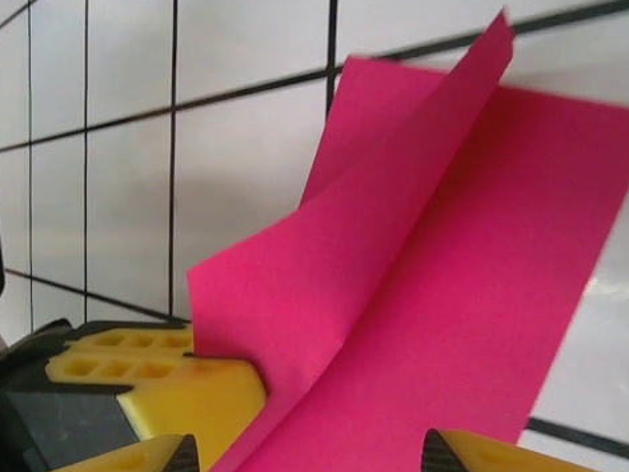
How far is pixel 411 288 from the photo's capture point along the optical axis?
0.15 meters

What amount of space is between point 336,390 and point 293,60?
11.6 centimetres

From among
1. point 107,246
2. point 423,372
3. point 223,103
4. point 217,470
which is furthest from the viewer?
point 107,246

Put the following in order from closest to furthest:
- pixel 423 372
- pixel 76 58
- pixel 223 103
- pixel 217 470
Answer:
1. pixel 423 372
2. pixel 217 470
3. pixel 223 103
4. pixel 76 58

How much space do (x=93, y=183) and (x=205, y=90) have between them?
0.12m

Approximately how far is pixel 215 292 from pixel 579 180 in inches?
3.87

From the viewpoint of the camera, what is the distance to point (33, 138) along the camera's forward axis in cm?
38.1

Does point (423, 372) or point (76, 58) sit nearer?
point (423, 372)

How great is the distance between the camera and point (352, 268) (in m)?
0.14

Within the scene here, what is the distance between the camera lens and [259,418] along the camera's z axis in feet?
0.53

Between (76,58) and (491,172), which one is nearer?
(491,172)

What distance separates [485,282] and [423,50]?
6.9cm

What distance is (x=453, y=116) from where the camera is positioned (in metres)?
0.13

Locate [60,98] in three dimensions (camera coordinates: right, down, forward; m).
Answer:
(-0.168, -0.091, 0.346)

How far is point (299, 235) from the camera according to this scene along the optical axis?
14.1 centimetres

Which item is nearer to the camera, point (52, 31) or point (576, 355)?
point (576, 355)

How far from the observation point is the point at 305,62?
189 millimetres

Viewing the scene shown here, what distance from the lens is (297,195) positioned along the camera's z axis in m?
0.19

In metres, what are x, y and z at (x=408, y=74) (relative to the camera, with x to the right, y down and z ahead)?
(0.028, -0.048, 0.159)

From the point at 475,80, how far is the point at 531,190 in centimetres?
3.1

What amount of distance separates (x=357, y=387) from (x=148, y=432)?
6.3cm

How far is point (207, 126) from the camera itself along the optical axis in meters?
0.23

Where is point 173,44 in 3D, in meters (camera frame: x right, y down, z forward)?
(-0.066, -0.089, 0.249)
